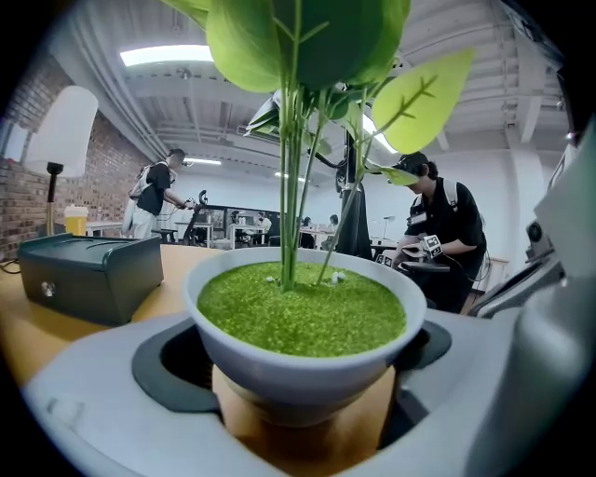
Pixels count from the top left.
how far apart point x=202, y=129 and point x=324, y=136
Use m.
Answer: around 2.694 m
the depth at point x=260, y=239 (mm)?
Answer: around 3353 mm
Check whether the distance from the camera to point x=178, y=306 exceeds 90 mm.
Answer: yes
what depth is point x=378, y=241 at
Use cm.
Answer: around 261.2 cm
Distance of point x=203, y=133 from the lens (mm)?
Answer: around 2170 mm
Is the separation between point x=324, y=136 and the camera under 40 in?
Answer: no
